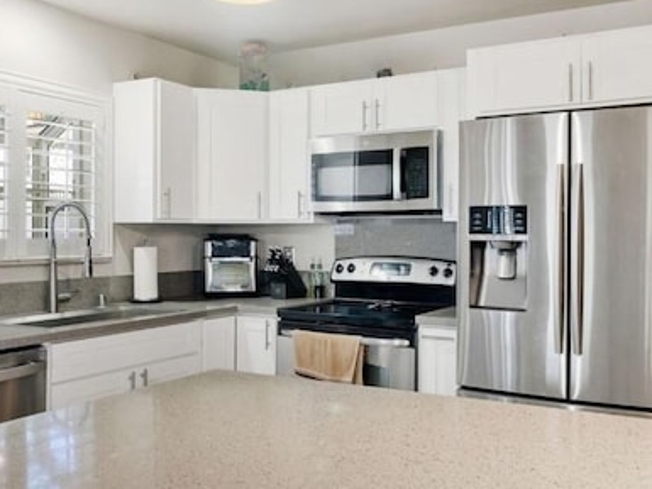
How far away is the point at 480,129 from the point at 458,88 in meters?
0.61

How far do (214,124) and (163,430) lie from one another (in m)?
2.85

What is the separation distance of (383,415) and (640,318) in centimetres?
158

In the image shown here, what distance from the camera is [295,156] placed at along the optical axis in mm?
3914

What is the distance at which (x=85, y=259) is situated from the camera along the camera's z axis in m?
3.56

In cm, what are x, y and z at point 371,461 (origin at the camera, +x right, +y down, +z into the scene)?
(7, 35, 113)

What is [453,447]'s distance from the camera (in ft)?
3.96

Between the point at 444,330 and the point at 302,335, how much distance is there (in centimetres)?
73

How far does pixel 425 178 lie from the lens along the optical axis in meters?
3.46

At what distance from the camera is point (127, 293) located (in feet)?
12.8

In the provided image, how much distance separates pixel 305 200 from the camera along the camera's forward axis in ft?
12.7

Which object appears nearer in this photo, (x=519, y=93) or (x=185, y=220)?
(x=519, y=93)

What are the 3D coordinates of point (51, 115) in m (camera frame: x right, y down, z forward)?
(-1.39, -0.65, 3.46)

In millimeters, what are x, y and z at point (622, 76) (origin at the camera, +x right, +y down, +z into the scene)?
(1194, -676, 2747)

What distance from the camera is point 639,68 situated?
2.72 meters

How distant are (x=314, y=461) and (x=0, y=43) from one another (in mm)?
2844

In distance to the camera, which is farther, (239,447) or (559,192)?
(559,192)

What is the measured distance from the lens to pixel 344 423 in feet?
4.43

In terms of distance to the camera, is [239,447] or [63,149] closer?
[239,447]

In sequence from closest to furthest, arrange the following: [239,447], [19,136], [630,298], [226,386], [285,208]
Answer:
[239,447]
[226,386]
[630,298]
[19,136]
[285,208]

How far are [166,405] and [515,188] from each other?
1.84 m

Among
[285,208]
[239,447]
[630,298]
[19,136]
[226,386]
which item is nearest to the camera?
[239,447]

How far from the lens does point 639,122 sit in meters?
2.59
